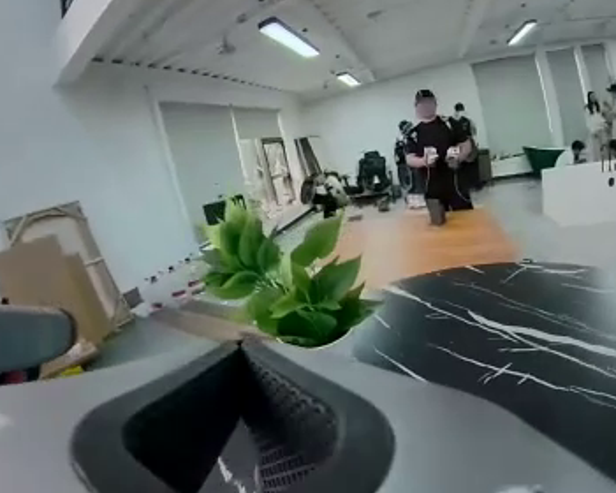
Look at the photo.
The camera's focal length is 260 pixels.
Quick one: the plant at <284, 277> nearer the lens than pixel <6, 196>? yes
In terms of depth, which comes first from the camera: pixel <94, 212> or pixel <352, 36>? pixel <94, 212>
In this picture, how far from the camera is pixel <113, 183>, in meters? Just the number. 2.13
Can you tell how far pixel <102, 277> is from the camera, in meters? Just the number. 2.00
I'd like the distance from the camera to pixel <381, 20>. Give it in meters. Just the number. 2.79
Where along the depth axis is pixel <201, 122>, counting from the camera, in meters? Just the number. 3.27
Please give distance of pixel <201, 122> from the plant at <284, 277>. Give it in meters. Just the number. 3.72
